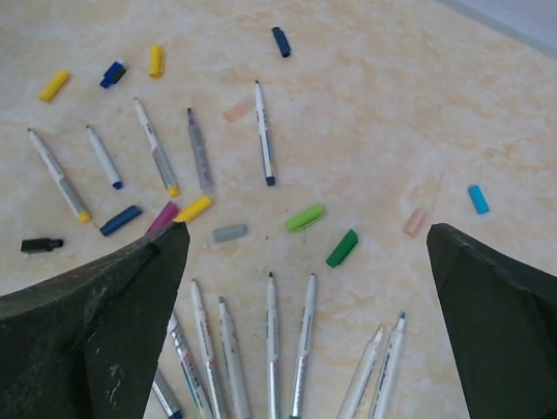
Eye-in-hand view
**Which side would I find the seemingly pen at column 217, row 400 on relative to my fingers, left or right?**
left

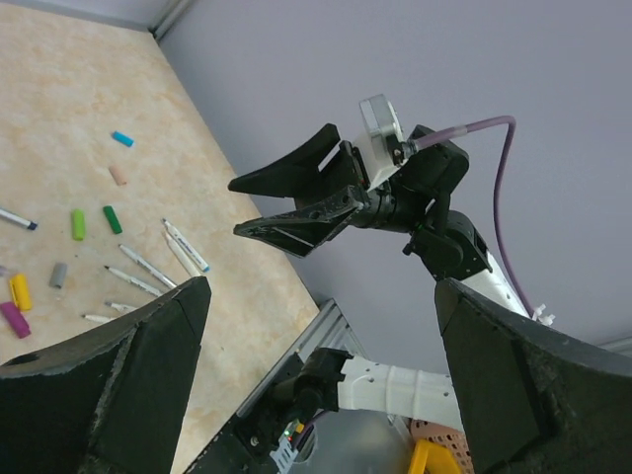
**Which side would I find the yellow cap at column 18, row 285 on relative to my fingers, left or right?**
left

